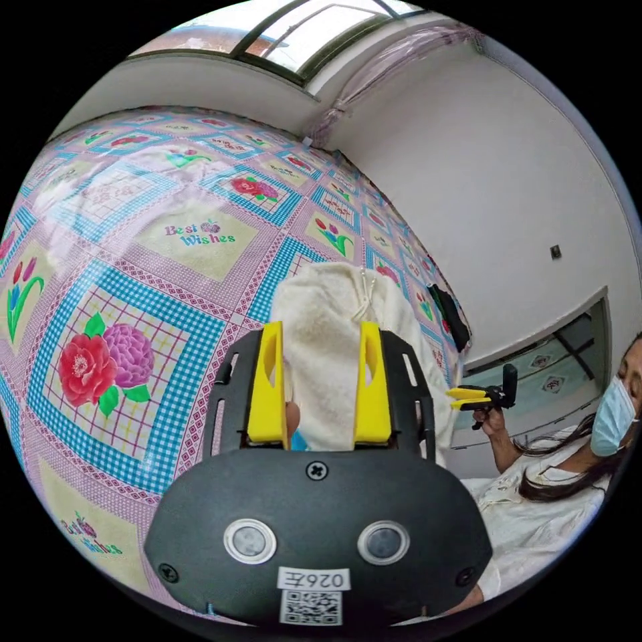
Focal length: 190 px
**depth of the point at [182, 291]
Report lengths in cm. Reply in plain English.**
It's about 24.1 centimetres away.

**Work out how far the point at [184, 225] is from the point at [330, 431]. Report lengths in cm. Reply in plain English.**
I get 44.2 centimetres.

**Does the point at [330, 431] lie beyond 10 centimetres of the camera? Return a boolean.**
True

